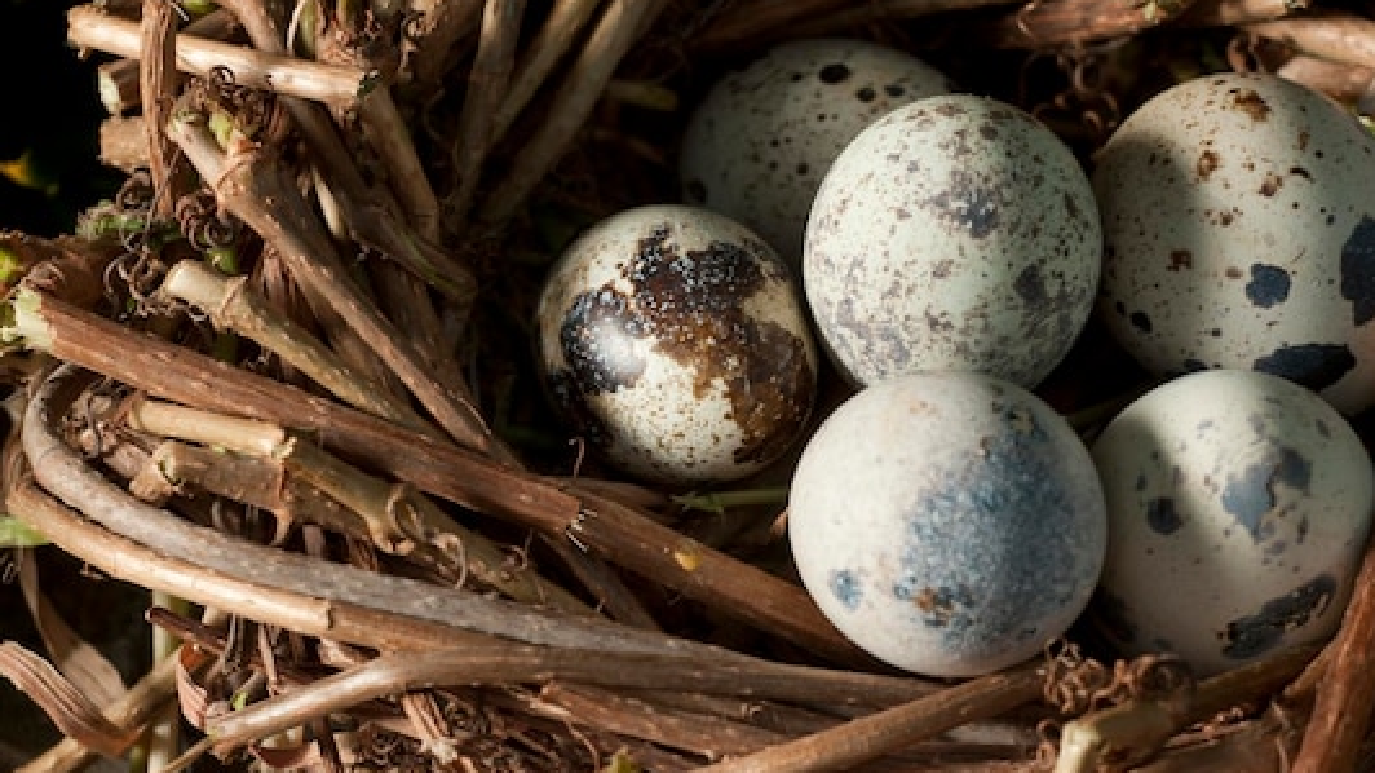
Q1. What's the depth to the dried stem at (321, 270) (millimeters)? Digits only.
A1. 226

Q2. From this vantage point, how far off is the speckled egg at (1257, 236) (millimeters)? Digits only.
A2. 237

Q3. Along the viewing direction, how far away is the dark brown speckled egg at (678, 345) (millimeters)? Digits only.
A3. 237

Q4. please estimate depth for point (575, 355)
Measure in millimeters. Digits only.
A4. 241

